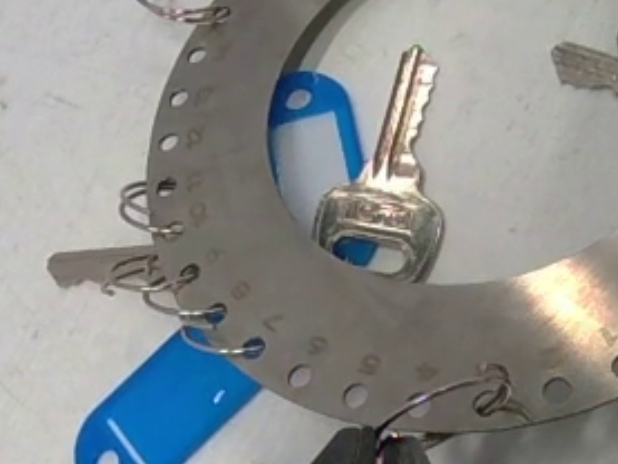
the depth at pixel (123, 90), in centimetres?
It's about 23.2 cm away.
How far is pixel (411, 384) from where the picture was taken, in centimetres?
Its depth is about 16.1 cm.
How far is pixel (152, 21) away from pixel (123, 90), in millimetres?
Around 18 mm, point to point.
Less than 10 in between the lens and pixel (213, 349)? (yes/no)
yes
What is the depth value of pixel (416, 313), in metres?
0.168 m, roughly.
